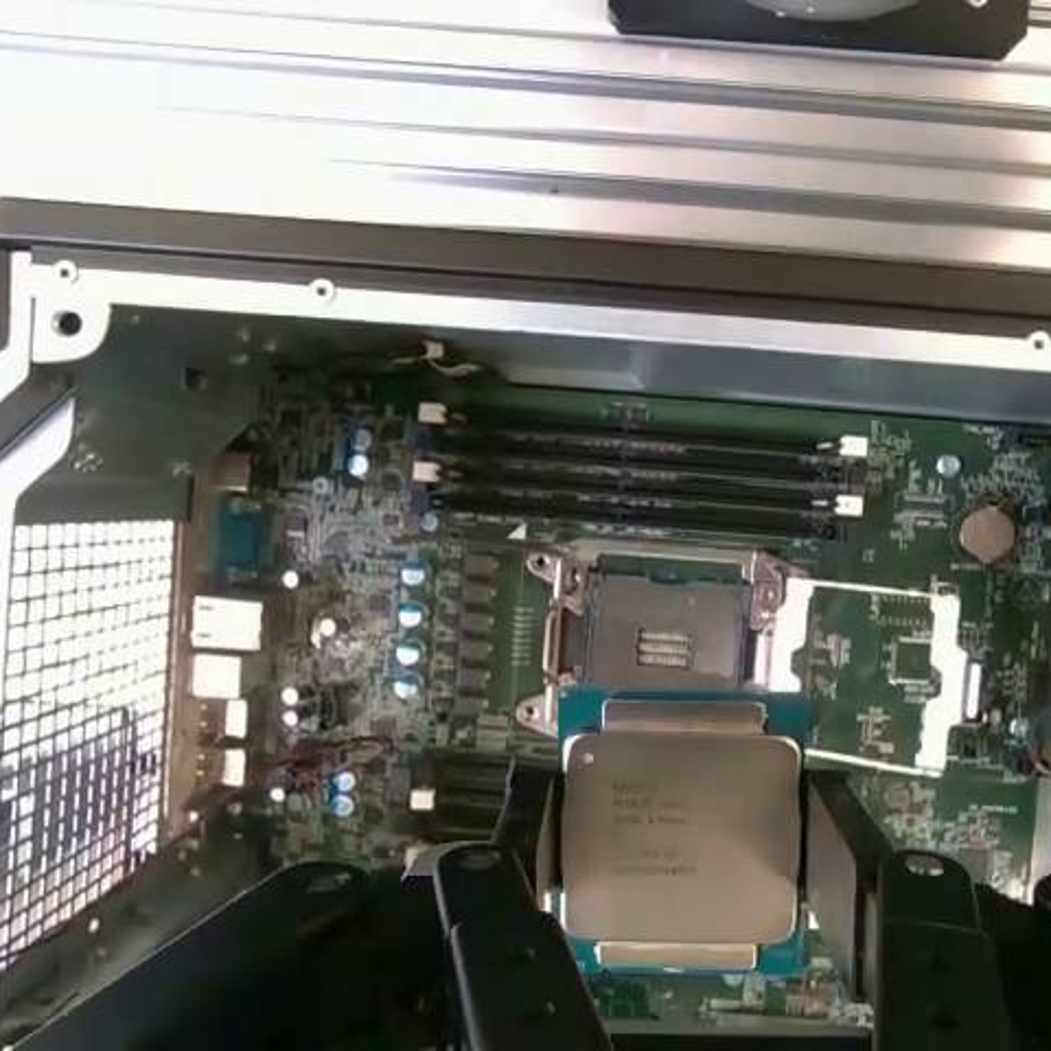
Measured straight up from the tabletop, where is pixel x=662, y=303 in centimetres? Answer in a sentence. Relative to the tabletop, the height of pixel x=662, y=303 is 12.8 centimetres.
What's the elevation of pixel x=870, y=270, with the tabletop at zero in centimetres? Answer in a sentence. Measured up from the tabletop, pixel x=870, y=270 is at 12.9 centimetres.
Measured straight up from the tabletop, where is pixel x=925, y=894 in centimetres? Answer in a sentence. Measured up from the tabletop, pixel x=925, y=894 is at 19.0 centimetres.
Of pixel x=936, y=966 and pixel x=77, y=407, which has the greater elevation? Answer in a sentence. The one that's higher is pixel x=936, y=966.
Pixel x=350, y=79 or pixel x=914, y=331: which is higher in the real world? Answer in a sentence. The one that's higher is pixel x=914, y=331.
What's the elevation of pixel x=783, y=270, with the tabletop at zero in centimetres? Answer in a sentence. Relative to the tabletop, the height of pixel x=783, y=270 is 12.9 centimetres.
